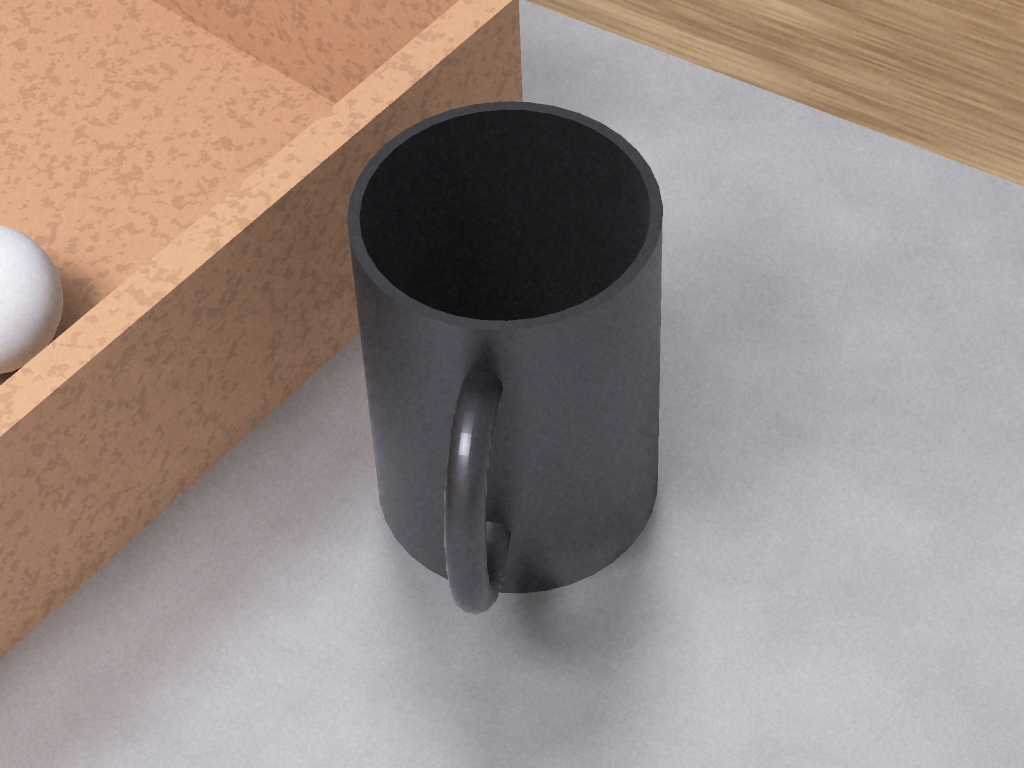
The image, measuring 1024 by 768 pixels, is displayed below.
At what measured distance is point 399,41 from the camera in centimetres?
76.9

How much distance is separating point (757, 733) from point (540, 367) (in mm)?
115

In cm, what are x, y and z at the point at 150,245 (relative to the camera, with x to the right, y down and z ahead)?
(-10.8, -4.1, 77.7)

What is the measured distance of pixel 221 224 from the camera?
68.3 centimetres

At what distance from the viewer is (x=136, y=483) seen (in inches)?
27.53

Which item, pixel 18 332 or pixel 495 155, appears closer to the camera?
pixel 495 155

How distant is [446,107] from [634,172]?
0.101 m

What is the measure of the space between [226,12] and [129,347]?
7.50 inches

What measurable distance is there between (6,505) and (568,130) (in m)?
0.170

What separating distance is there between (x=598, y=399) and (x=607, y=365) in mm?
11

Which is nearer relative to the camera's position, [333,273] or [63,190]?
[333,273]

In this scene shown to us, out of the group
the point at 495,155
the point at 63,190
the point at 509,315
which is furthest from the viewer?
the point at 63,190

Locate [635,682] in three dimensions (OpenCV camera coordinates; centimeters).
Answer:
(3.2, 7.7, 67.6)

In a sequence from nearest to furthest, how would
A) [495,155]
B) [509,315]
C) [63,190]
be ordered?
[495,155]
[509,315]
[63,190]

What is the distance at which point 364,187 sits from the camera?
2.117ft

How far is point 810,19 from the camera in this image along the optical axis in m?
1.212

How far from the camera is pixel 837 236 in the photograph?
0.775m

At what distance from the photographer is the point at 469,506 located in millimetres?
615

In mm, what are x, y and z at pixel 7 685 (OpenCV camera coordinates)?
(-132, 79, 682)

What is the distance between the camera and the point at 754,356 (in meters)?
0.746

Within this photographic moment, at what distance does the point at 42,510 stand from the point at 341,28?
0.194 meters

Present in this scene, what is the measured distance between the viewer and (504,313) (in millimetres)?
721
